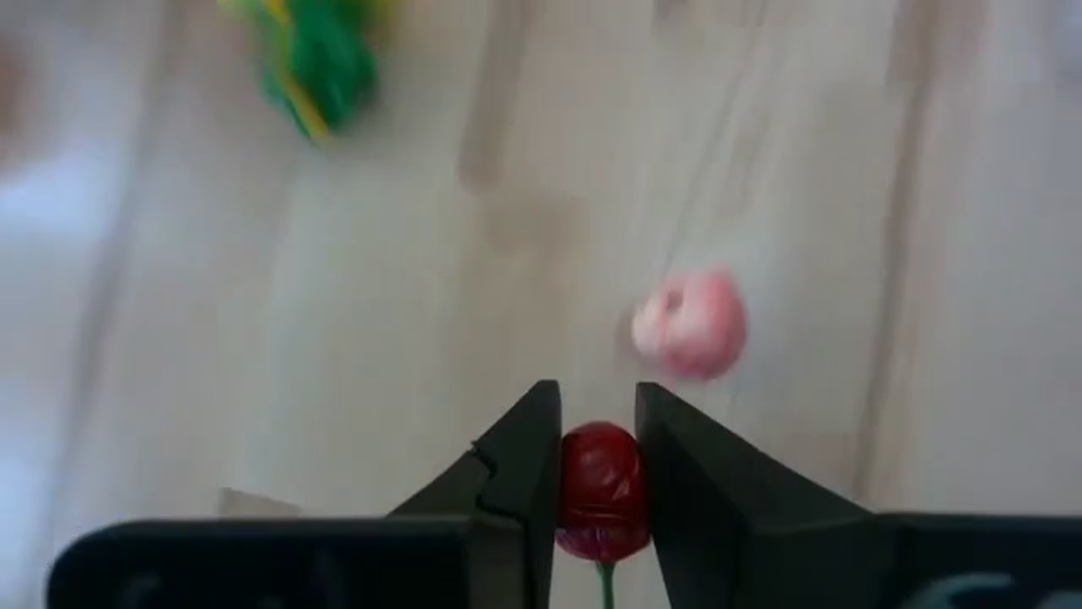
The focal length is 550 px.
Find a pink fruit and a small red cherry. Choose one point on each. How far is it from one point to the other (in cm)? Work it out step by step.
Pink fruit: pixel (692, 325), depth ≈ 12.6 cm
Small red cherry: pixel (602, 488), depth ≈ 8.7 cm
Difference across the image ≈ 3.5 cm
Depth difference = 12.6 - 8.7 = 3.9 cm
Total distance = sqrt(difference across the image^2 + depth difference^2) = sqrt(3.5^2 + 3.9^2) = 5.2 cm
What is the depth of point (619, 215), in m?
0.148
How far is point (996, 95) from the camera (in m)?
0.144
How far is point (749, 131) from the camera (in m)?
0.148
